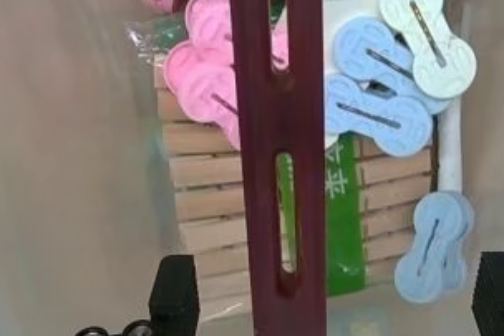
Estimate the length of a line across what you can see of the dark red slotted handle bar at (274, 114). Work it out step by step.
Real size ≈ 1.7 cm
Edges: (240, 115), (322, 113)
Apparent size = √((322 - 240)² + (115 - 113)²) = 82 px
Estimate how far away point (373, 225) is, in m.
0.315
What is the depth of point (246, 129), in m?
0.136
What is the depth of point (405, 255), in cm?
31.0
